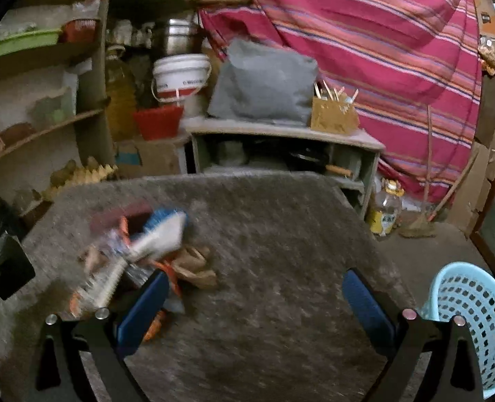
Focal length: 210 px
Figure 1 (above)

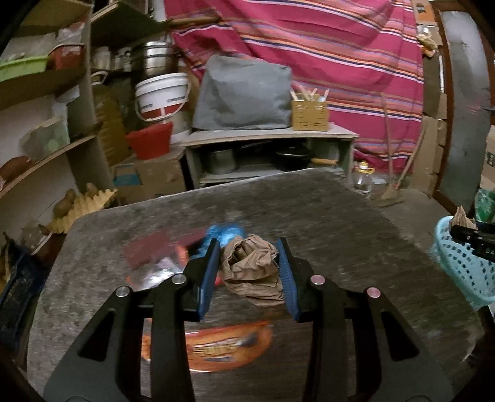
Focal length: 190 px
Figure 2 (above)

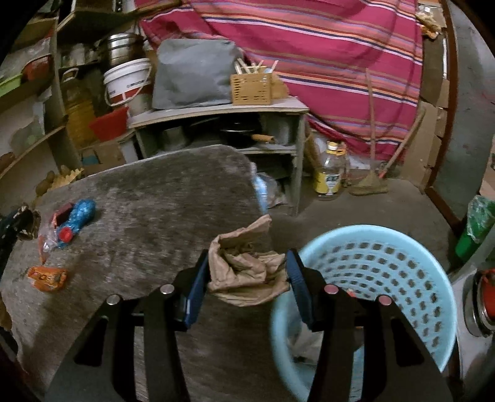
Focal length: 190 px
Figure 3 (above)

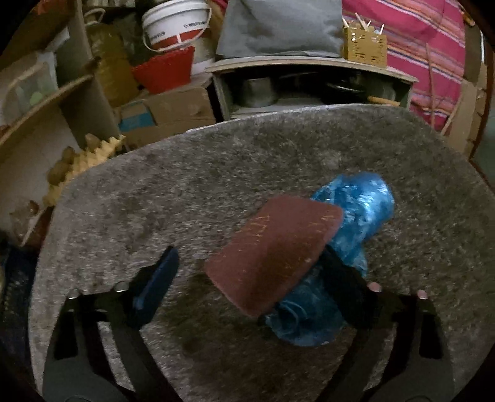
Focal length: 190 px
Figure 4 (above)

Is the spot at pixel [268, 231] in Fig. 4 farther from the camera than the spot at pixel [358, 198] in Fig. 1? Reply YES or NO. NO
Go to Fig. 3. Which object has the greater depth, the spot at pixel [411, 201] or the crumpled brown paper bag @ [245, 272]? the spot at pixel [411, 201]
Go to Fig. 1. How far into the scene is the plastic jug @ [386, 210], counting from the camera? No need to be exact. roughly 0.95 meters
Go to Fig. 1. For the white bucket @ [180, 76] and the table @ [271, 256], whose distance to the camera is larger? the white bucket
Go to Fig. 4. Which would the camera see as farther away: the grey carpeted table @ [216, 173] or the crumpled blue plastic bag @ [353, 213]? the grey carpeted table
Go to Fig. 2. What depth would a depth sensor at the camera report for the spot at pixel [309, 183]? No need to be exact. roughly 0.44 meters
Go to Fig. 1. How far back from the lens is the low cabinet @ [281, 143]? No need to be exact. roughly 0.91 meters
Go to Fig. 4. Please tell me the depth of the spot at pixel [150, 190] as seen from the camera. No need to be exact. roughly 0.19 meters
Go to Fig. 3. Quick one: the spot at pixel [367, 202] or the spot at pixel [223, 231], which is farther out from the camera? the spot at pixel [367, 202]
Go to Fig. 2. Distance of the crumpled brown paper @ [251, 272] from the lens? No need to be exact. roughly 0.12 meters
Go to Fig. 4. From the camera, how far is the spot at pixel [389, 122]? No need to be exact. roughly 0.23 meters
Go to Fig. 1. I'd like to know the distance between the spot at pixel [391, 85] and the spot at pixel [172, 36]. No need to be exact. roughly 1.16 meters
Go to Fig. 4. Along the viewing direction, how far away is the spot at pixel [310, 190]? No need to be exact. roughly 0.17 meters
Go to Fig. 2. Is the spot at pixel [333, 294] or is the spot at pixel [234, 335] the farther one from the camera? the spot at pixel [234, 335]
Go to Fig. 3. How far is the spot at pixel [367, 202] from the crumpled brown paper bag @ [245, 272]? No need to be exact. roughly 1.18 meters
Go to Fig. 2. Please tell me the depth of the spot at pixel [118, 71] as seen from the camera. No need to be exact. roughly 0.72 meters
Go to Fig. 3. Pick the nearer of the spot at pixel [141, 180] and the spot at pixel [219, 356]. the spot at pixel [219, 356]
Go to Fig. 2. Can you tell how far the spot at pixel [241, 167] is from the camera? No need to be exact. roughly 0.97 meters
